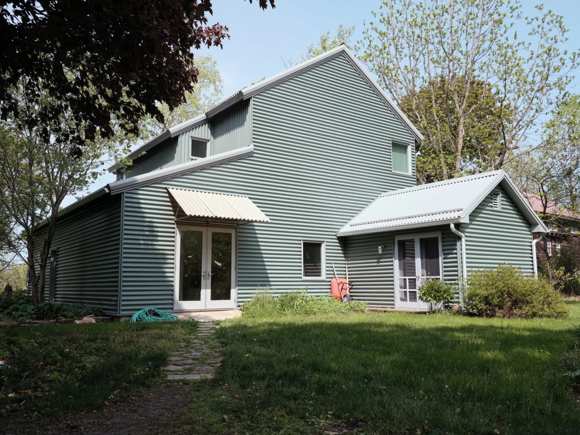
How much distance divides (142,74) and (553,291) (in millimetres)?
11446

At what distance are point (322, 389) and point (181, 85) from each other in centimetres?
514

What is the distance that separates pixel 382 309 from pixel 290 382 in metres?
10.5

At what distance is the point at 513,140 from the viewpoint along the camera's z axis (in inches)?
1011

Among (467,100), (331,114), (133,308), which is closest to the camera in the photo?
(133,308)

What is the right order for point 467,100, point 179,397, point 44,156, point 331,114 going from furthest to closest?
point 467,100 > point 331,114 > point 44,156 > point 179,397

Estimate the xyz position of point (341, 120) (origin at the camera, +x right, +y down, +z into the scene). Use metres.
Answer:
(1.99, -3.74, 18.06)

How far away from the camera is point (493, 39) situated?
2431cm

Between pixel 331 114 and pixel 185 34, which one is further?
pixel 331 114

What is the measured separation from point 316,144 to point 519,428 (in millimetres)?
13964

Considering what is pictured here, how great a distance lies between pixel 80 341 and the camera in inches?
282

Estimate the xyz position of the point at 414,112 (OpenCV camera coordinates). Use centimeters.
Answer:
(751, -633, 2846)

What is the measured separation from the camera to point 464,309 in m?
13.1

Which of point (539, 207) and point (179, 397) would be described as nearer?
point (179, 397)

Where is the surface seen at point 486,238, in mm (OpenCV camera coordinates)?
(6063, 662, 14515)

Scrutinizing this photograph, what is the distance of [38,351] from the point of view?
6149mm

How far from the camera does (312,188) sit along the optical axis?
659 inches

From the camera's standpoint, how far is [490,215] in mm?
14780

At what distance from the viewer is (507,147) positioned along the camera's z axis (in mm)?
25671

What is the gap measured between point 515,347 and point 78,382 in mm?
6051

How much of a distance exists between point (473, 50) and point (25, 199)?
2210 cm

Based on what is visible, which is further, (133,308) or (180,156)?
(180,156)

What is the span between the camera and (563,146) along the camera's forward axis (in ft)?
91.0
